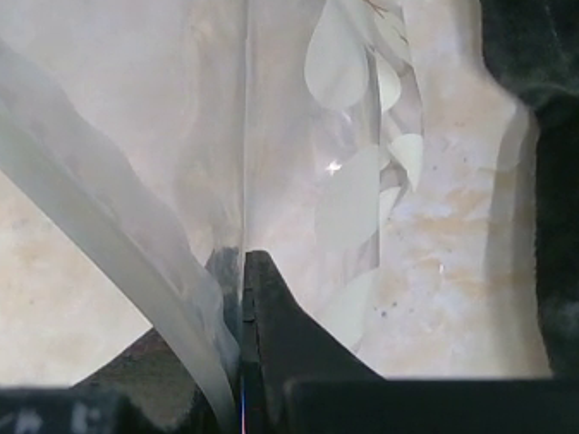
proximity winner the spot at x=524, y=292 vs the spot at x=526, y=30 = the spot at x=526, y=30
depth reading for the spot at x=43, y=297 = 30.9 cm
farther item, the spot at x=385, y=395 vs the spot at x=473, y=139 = the spot at x=473, y=139
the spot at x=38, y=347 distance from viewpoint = 31.1 cm
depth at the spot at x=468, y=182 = 36.2 cm
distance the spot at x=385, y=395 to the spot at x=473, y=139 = 34.2 cm
